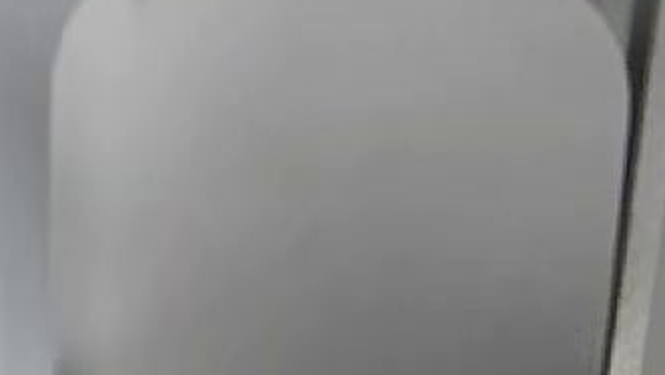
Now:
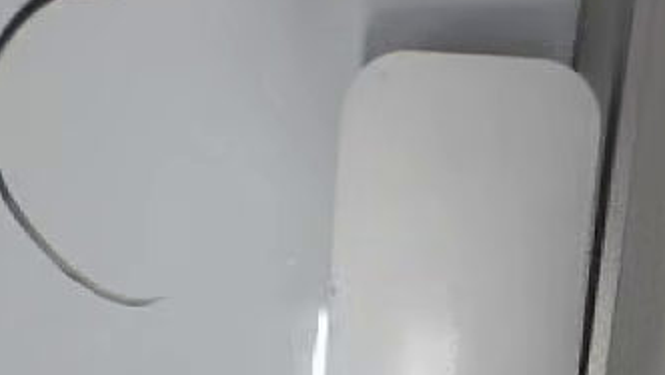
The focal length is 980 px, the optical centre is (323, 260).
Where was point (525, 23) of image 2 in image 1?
out of view
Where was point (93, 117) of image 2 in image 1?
out of view
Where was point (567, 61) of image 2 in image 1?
out of view
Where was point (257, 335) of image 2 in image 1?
out of view
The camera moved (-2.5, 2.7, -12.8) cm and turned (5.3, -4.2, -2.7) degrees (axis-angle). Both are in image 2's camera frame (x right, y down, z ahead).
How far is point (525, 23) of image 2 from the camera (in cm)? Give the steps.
In image 1: out of view, so can't triangulate
Estimated depth ≈ 25.7 cm
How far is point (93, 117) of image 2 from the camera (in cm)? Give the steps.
In image 1: out of view, so can't triangulate
Estimated depth ≈ 27.7 cm
